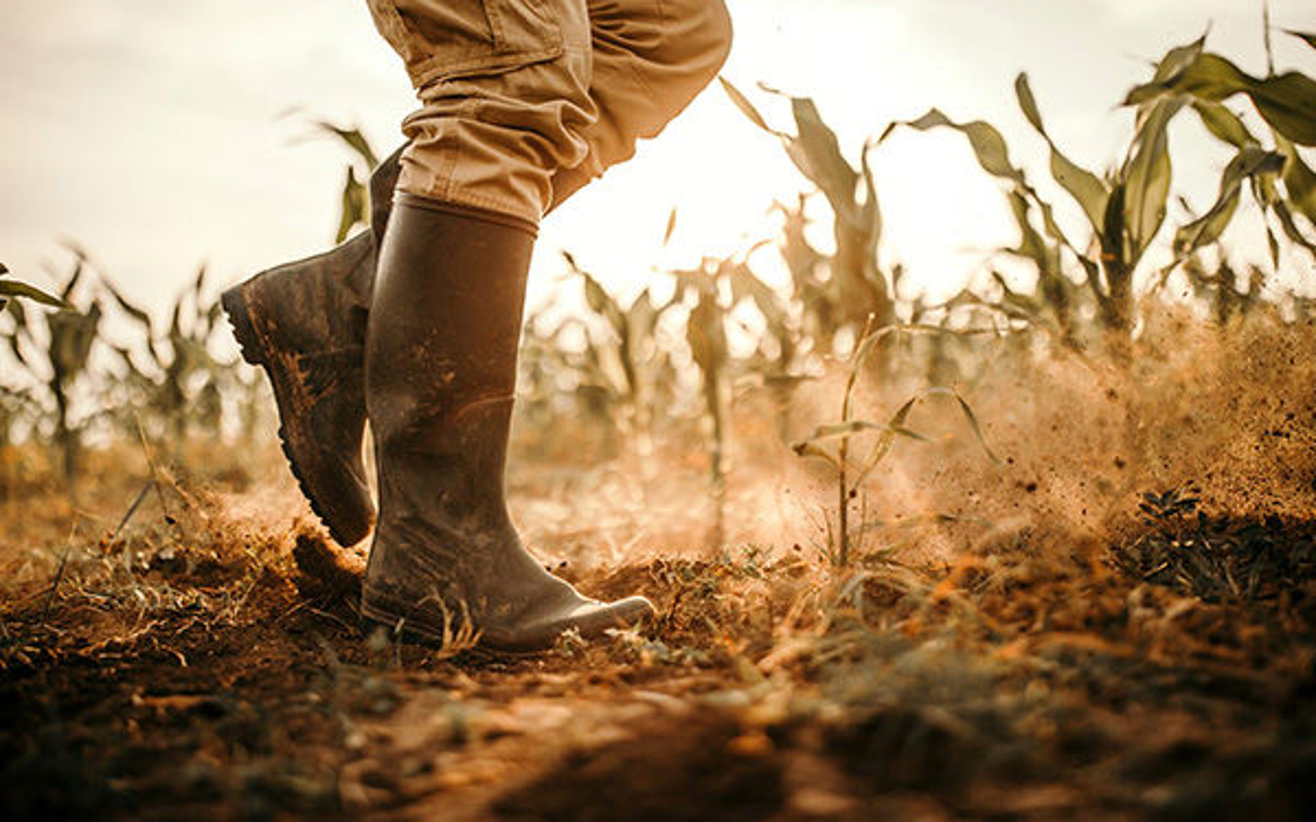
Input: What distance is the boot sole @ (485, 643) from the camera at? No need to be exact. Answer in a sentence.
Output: I'd say 1020 mm.
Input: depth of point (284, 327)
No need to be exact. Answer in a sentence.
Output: It's about 1120 mm away.
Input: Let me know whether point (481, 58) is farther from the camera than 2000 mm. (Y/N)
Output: N
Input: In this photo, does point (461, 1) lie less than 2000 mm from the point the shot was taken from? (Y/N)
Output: Y
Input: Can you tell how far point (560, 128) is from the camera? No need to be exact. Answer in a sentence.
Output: That's 1010 mm.
